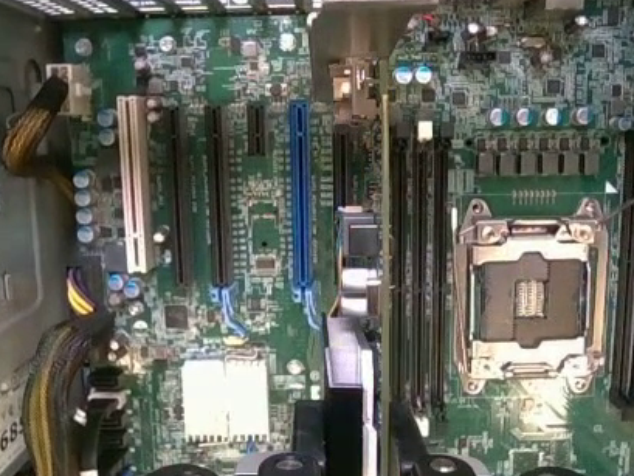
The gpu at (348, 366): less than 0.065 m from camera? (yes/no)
No

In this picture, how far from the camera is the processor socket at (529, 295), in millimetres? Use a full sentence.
Looking through the camera, the processor socket at (529, 295) is about 311 mm away.

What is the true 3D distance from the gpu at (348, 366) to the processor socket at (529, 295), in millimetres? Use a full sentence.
Taking depth into account, the gpu at (348, 366) and the processor socket at (529, 295) are 192 mm apart.

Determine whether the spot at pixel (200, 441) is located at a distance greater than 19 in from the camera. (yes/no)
No

